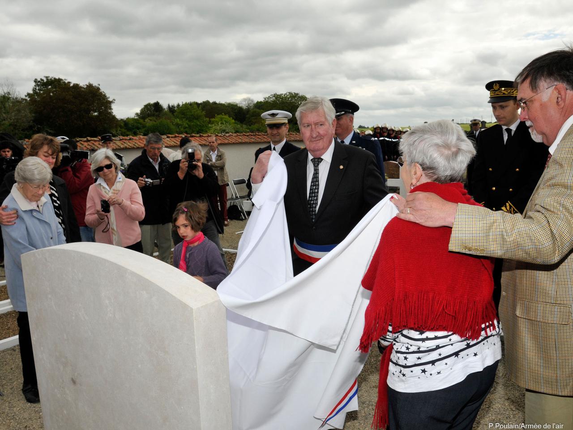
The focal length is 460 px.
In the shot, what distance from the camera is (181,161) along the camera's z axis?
5527 millimetres

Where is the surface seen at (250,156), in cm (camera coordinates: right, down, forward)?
(-136, -219, 1702)

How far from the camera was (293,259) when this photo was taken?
3410mm

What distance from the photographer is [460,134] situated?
172cm

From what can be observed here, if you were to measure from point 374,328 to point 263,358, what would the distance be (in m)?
0.78

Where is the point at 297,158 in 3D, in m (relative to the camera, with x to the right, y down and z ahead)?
(0.08, -0.43, 3.49)

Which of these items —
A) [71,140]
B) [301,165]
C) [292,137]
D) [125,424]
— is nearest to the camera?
[125,424]

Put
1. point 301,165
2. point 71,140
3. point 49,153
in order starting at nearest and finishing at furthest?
point 301,165 → point 49,153 → point 71,140

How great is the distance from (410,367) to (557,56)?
4.34 ft

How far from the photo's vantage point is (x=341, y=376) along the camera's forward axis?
7.09ft

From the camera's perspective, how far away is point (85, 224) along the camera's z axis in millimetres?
5598

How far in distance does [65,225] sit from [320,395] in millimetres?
2974

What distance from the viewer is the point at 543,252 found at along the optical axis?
1504 millimetres

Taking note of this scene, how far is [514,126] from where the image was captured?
4293 mm

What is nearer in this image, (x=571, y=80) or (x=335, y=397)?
(x=571, y=80)

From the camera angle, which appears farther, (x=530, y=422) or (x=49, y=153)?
(x=49, y=153)

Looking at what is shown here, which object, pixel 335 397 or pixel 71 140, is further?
pixel 71 140

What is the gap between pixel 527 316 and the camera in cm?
190

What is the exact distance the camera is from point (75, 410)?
7.87 ft

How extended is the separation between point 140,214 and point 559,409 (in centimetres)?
413

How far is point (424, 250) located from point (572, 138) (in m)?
0.69

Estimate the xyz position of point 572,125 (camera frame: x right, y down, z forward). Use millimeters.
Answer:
(1085, -339, 1734)

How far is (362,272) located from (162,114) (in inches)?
1907
